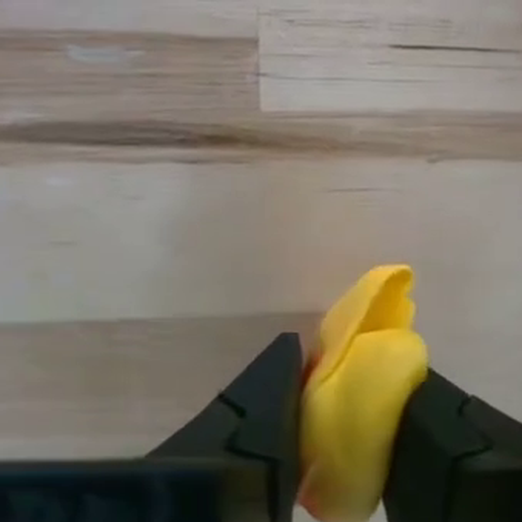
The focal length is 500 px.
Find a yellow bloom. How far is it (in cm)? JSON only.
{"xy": [361, 384], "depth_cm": 8.1}
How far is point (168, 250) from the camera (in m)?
0.111
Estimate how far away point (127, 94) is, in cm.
10.1
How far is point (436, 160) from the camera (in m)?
0.111
